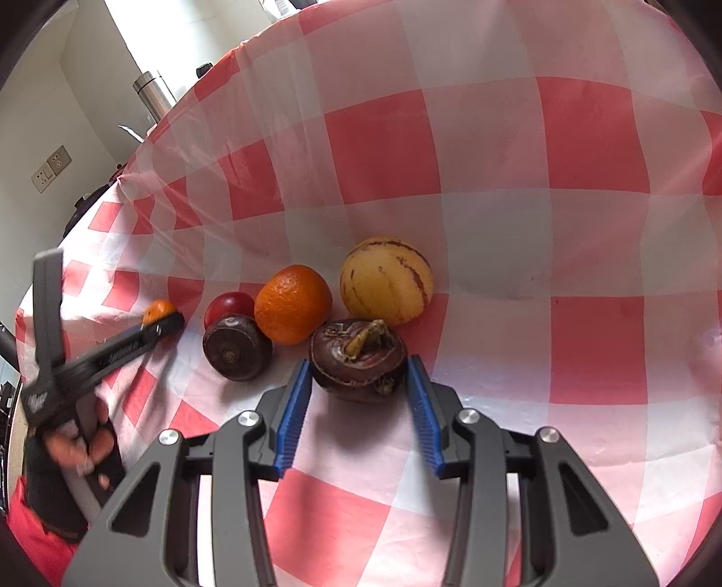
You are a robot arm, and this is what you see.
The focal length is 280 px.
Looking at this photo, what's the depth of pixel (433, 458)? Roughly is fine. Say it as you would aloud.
Sixty-eight millimetres.
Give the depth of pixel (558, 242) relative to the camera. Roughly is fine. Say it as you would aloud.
One hundred nine millimetres.
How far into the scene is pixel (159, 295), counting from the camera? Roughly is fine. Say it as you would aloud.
Two hundred sixty-two millimetres.
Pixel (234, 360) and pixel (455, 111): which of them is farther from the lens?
Pixel (234, 360).
